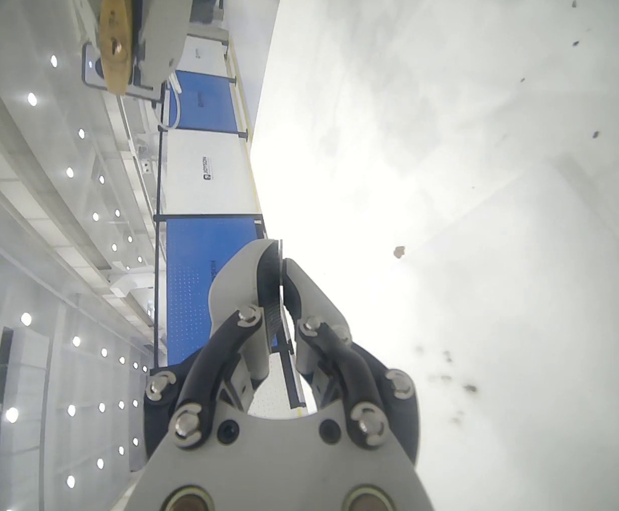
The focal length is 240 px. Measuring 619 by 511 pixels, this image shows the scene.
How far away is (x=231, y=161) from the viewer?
10.158ft

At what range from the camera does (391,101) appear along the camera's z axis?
0.760 feet

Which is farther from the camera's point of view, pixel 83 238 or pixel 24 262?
pixel 83 238

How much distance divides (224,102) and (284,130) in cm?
398.7

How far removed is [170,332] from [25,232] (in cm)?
351.5

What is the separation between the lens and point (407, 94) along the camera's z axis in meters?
0.215

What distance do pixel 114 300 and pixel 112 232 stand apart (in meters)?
1.399

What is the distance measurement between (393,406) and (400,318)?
17.3cm

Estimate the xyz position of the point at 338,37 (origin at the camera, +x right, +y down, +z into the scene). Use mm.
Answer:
(38, -272, 297)

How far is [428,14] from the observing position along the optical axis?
0.189m

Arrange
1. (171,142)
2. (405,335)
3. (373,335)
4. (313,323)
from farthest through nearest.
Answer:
1. (171,142)
2. (373,335)
3. (405,335)
4. (313,323)

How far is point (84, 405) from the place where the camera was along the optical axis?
11.073 ft

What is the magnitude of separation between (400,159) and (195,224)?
8.332ft

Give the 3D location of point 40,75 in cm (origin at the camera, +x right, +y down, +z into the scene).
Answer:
(-418.0, -284.5, 302.6)

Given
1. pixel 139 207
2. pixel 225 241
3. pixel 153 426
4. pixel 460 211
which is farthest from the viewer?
pixel 139 207

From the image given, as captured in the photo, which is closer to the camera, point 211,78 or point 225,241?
point 225,241

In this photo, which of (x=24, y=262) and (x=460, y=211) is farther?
(x=24, y=262)

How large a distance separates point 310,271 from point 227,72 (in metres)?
5.023

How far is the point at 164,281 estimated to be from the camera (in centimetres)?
211.1

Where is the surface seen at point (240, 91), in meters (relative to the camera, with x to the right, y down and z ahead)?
(-1.086, -2.615, 3.731)

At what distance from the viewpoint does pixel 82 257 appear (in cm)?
381.6

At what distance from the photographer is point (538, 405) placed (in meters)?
0.136

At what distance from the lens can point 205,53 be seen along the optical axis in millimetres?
4000
